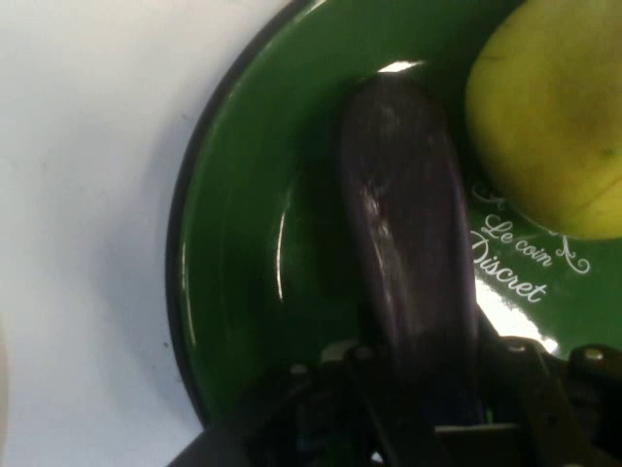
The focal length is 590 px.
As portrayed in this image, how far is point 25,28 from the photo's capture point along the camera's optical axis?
20.5cm

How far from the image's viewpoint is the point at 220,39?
210 millimetres

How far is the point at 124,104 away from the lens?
0.21 m

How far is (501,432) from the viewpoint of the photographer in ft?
0.36

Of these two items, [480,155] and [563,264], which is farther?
[563,264]

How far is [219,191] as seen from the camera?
0.19 meters

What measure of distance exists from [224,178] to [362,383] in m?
0.10

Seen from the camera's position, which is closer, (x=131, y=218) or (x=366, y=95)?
(x=366, y=95)

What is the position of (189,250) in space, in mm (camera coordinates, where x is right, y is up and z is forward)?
(-40, -6, 190)

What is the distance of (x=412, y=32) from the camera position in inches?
7.88

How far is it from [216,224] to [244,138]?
3.0 centimetres

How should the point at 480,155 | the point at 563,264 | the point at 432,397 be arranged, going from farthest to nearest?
the point at 563,264, the point at 480,155, the point at 432,397

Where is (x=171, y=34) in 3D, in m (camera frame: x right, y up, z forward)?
(-0.049, 0.070, 0.209)

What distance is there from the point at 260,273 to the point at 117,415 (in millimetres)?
74

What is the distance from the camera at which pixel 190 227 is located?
0.19 metres

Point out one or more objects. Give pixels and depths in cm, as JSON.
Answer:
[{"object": "green plate", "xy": [243, 243], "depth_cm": 20.1}, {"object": "pear", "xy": [554, 106], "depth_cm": 16.2}, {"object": "eggplant", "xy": [409, 243], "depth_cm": 15.5}]

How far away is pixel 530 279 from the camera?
0.718ft

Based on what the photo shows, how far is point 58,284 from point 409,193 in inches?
5.14
